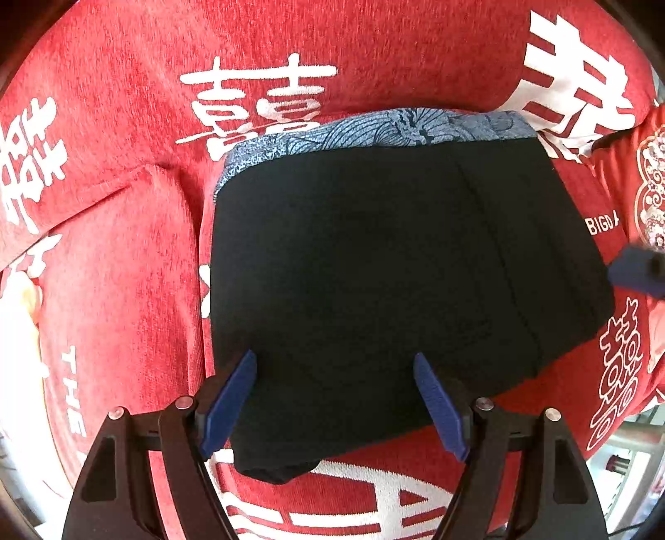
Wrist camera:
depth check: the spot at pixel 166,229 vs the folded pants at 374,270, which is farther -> The spot at pixel 166,229.
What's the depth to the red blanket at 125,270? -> Around 198mm.
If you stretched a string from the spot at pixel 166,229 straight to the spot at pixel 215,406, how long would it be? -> Around 226mm.
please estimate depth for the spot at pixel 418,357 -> Around 102mm.
